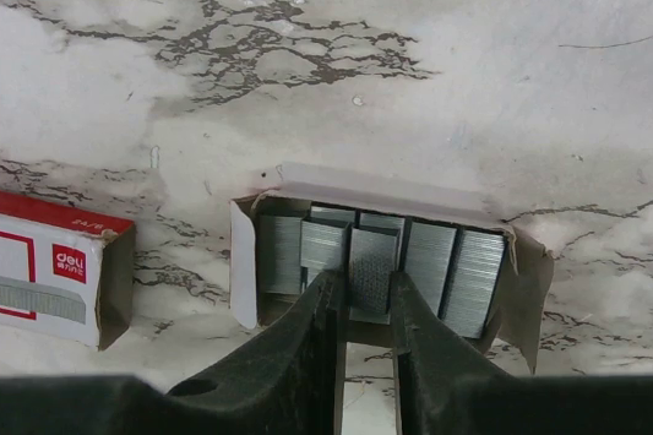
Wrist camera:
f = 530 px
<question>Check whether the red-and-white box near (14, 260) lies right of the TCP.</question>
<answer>No</answer>
